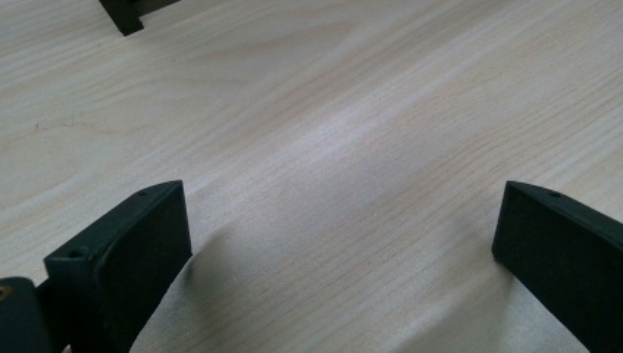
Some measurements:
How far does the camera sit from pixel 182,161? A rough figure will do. Depth: 16 cm.
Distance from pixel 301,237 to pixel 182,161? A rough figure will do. It comes to 7 cm.
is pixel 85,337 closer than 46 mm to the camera No
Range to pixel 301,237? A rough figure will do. 14 cm.
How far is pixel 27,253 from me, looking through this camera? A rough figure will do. I'd say 14 cm.
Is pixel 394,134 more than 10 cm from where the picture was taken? Yes
